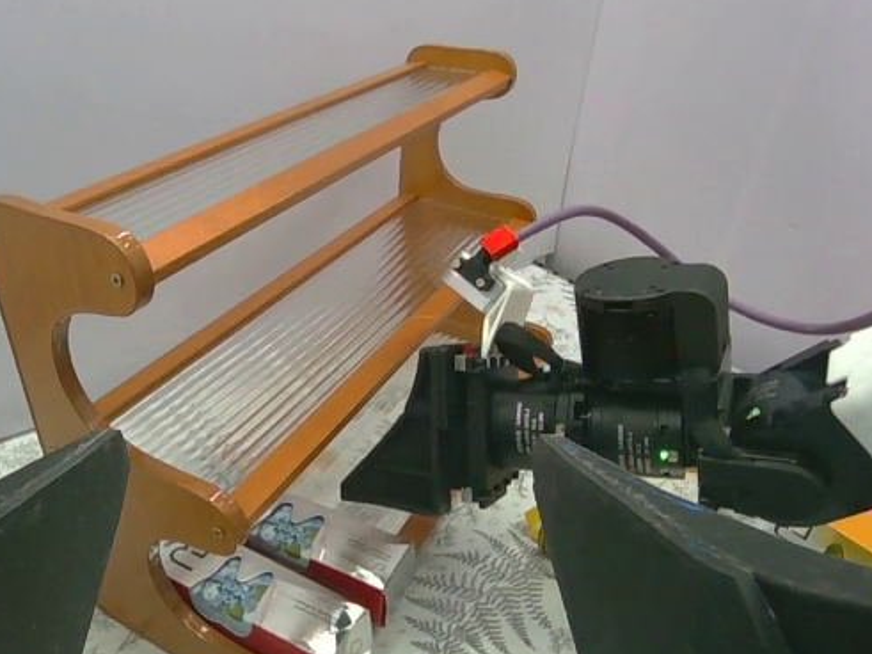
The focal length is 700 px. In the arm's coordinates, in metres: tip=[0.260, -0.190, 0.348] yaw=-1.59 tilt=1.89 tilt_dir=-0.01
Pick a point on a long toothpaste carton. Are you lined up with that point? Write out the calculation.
Long toothpaste carton: pixel (286, 617)
Going straight down, the gripper lands: below the picture
Gap right in the picture ≈ -0.022 m
Gap up in the picture ≈ 0.159 m
Picture right, in the arm's axes = (cos(yaw), sin(yaw)) = (cos(-1.59), sin(-1.59)) = (-0.019, -1.000)
Picture up, in the arm's axes = (-sin(yaw), cos(yaw)) = (1.000, -0.019)
Move = gap right × picture right + gap up × picture up = -0.022 × (-0.019, -1.000) + 0.159 × (1.000, -0.019) = (0.159, 0.019) m
Goal = tip + move = (0.260, -0.190) + (0.159, 0.019) = (0.419, -0.171) m
Length of the move = √(0.159² + 0.019²) = 0.160 m
Lined up (within 0.02 m)? 0.160 ≥ 0.02, so no
